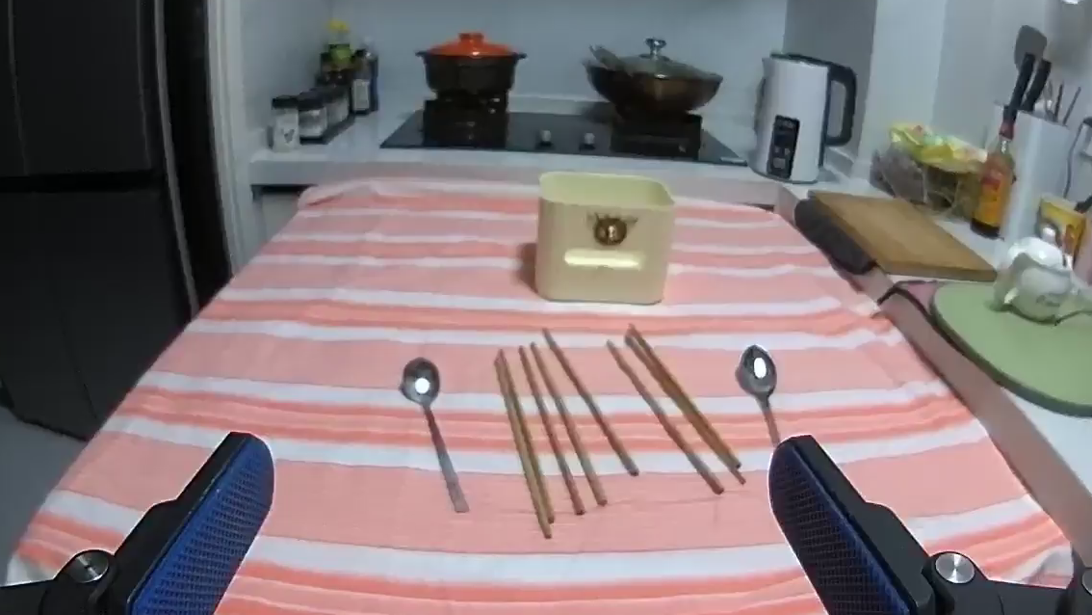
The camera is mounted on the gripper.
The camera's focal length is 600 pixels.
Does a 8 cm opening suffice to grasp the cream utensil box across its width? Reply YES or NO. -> NO
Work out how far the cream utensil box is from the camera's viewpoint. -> 67.7 cm
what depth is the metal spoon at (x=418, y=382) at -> 52.7 cm
